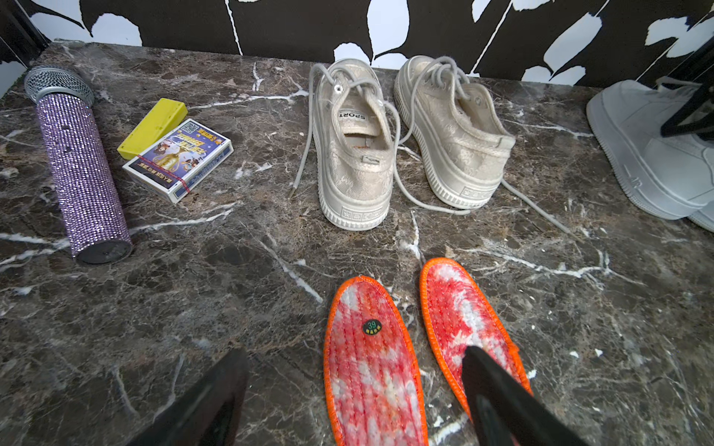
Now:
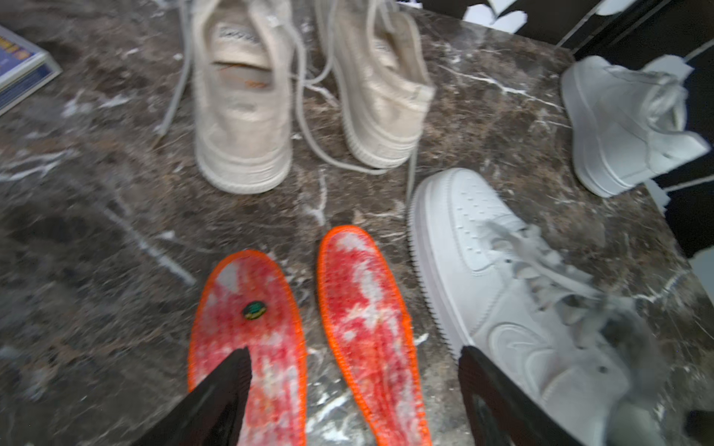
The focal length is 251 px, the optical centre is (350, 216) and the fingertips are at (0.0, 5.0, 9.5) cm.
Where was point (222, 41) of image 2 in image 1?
[342, 120]
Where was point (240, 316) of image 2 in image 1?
[361, 331]
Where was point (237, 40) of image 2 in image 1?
[351, 118]
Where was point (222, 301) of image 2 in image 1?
[346, 317]
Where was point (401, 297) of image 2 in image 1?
[502, 328]
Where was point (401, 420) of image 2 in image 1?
out of view
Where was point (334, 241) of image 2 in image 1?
[433, 271]
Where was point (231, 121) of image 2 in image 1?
[360, 172]
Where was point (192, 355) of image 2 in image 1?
[326, 360]
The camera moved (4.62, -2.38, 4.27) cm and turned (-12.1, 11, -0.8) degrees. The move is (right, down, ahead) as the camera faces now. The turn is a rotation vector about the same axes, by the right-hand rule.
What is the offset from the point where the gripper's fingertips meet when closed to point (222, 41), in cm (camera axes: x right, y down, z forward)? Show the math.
In image 1: (342, 120)
Lens distortion: small
Without the rotation = (342, 120) rotated by (12.1, -11, 0.8) degrees = (291, 49)
Parallax in x = 291 - 222 = 69 px
Pixels from centre = 291 - 350 = -59 px
Depth = (focal length * move right - pixels from centre * move ahead) / parallax = (251 * 4.62 - (-59) * 4.27) / 69 = (1159.62 - (-251.93)) / 69 = 1411.55 / 69 = 20.5 cm
Right of the camera ≈ -10.5 cm
Down from the camera ≈ -13.4 cm
From the fingertips = (right, down, depth) - fingertips = (-10.5, -13.4, 20.5) - (0.0, 5.0, 9.5) = (-10.5, -18.4, 11.0) cm
Is that point where the fingertips would close? no
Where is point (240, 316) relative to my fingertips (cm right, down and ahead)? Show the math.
In image 1: (361, 331)
Lens distortion: small
Without the rotation = (361, 331) rotated by (12.1, -11, 0.8) degrees = (312, 272)
Parallax in x = 312 - 240 = 72 px
Pixels from centre = 312 - 350 = -38 px
Depth = (focal length * move right - pixels from centre * move ahead) / parallax = (251 * 4.62 - (-38) * 4.27) / 72 = (1159.62 - (-162.26)) / 72 = 1321.88 / 72 = 18.4 cm
Right of the camera ≈ -8.0 cm
Down from the camera ≈ 6.9 cm
From the fingertips = (right, down, depth) - fingertips = (-8.0, 6.9, 18.4) - (0.0, 5.0, 9.5) = (-8.0, 1.9, 8.9) cm
Is that point where the fingertips would close? no
